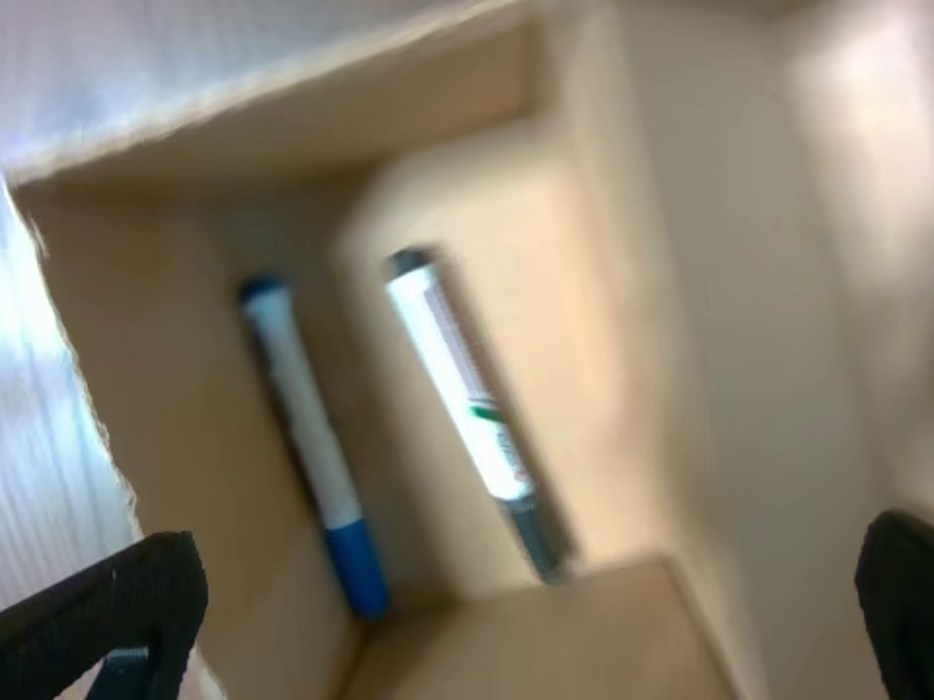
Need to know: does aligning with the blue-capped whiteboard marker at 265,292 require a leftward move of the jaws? Yes.
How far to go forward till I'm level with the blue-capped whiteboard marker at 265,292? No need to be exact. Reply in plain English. The axial distance from the jaws to the blue-capped whiteboard marker at 265,292 is 14 cm.
